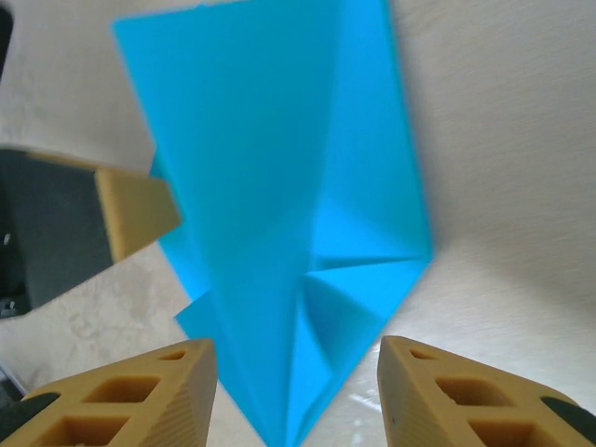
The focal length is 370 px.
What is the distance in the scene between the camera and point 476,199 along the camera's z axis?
0.115 metres

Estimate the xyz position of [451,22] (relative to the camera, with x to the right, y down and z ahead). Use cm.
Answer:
(4.9, -6.2, 11.4)

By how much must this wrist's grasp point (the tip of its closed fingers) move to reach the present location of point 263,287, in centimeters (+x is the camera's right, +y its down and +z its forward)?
(-1.4, -0.8, 5.3)

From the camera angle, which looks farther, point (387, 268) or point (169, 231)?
point (169, 231)

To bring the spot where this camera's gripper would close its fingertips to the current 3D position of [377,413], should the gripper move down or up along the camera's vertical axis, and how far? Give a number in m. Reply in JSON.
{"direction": "down", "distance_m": 0.043}

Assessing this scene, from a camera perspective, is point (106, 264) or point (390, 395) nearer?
point (390, 395)

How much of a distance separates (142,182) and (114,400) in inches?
3.60

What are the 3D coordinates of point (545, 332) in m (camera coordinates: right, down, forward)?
(0.074, 0.033, 0.108)

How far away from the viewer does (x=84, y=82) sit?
9.86 inches

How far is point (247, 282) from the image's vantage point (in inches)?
5.64

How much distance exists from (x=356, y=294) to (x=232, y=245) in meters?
0.051

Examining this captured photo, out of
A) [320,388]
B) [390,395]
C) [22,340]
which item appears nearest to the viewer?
[390,395]

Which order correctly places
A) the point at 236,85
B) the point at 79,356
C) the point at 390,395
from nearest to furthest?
the point at 390,395
the point at 236,85
the point at 79,356

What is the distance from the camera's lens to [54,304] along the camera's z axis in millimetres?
328

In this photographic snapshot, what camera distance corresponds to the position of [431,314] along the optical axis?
128 millimetres

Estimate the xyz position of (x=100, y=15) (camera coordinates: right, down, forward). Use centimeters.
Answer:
(-12.3, -13.0, 22.9)

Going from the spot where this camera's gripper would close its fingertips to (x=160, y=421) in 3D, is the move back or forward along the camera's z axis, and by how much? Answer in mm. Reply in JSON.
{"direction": "back", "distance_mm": 34}

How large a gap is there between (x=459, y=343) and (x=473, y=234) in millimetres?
38

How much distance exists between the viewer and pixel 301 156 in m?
0.139

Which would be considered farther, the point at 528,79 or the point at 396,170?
the point at 396,170

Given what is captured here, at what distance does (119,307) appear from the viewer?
0.846ft

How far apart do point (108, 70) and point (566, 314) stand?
264 mm

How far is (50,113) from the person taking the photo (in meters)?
0.286

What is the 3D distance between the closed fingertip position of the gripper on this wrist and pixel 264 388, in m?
0.078

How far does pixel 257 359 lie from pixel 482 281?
0.307ft

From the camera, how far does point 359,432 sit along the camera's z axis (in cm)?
15.1

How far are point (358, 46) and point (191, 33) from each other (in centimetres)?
5.7
